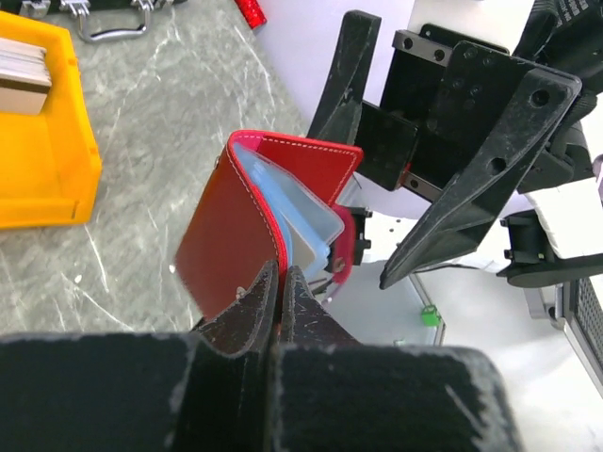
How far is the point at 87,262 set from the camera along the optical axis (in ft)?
1.271

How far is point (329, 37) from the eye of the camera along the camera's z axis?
0.666 m

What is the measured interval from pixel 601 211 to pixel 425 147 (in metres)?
0.270

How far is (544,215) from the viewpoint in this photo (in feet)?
1.243

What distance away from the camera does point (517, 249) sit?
1.549ft

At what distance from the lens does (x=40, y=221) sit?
13.17 inches

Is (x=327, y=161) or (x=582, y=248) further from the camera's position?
(x=582, y=248)

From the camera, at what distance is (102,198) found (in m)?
0.413

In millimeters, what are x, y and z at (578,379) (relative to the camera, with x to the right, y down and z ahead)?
(755, 411, 988)

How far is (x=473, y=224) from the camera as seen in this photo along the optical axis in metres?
0.197

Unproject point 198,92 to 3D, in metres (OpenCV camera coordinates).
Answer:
(-0.154, -0.205, 0.553)

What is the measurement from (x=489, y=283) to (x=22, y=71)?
1.002 meters

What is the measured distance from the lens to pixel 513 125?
168 mm

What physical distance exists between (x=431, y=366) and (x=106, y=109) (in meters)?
0.501

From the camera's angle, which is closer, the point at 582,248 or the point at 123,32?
the point at 582,248

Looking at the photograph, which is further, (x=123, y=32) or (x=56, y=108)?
(x=123, y=32)

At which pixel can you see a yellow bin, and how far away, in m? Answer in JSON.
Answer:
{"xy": [47, 179], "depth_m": 0.374}

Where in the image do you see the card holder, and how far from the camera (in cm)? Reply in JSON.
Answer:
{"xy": [231, 245], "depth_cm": 16.4}

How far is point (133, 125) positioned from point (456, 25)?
0.399 meters
